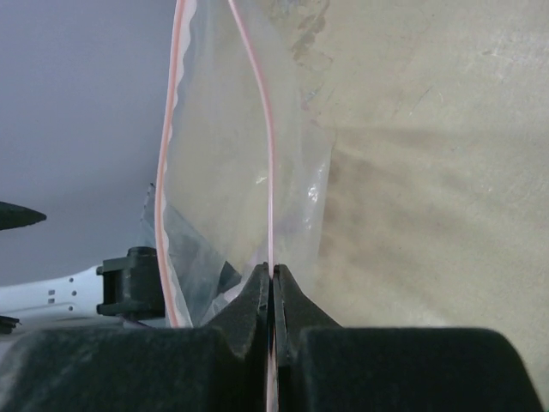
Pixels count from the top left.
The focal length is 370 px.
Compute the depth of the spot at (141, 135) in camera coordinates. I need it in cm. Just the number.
69.3

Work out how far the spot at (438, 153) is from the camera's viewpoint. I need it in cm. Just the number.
31.2

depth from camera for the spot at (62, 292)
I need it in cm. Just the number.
44.8

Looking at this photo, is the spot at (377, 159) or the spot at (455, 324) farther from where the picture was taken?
spot at (377, 159)

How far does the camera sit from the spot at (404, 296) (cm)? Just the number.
32.3

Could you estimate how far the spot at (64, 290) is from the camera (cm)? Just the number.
44.9

